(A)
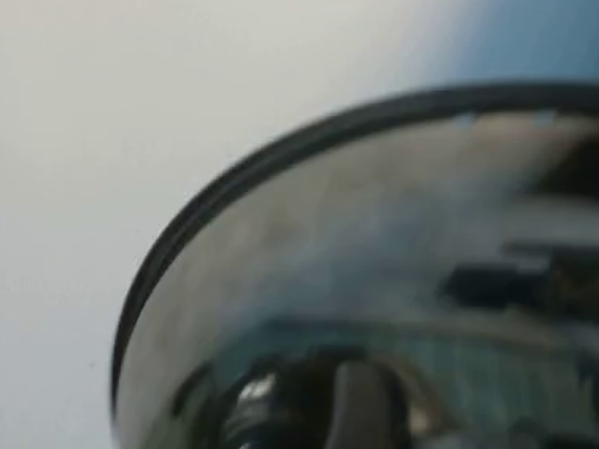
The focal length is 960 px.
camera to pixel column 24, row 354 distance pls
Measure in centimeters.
54.6

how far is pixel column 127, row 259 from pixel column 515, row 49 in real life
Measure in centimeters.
51.7

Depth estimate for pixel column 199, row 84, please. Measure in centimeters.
54.9

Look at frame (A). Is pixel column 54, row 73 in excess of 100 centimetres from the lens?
Nope.

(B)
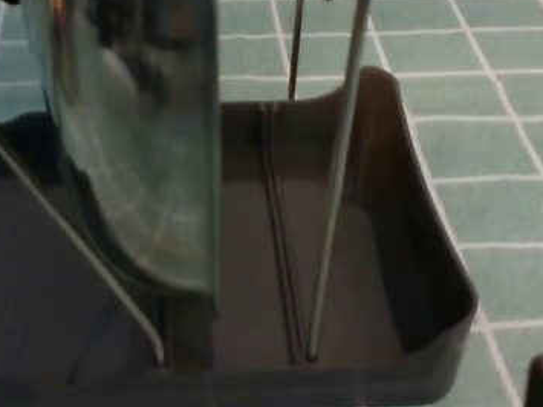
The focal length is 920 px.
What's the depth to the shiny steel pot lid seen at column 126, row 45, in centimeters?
21.7

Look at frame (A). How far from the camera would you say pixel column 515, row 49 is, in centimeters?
94.3

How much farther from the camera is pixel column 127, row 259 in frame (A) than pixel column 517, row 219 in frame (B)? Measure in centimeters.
10.5

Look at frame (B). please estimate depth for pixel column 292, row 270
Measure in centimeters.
43.6

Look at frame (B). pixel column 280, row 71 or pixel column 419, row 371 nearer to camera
pixel column 419, row 371

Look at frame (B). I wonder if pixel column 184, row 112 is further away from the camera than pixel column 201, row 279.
Nope.

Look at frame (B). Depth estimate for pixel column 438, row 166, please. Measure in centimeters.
50.2

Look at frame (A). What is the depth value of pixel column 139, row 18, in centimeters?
47.8

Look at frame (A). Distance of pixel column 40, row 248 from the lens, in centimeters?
51.0

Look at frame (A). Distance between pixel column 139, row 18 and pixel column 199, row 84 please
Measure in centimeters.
7.9

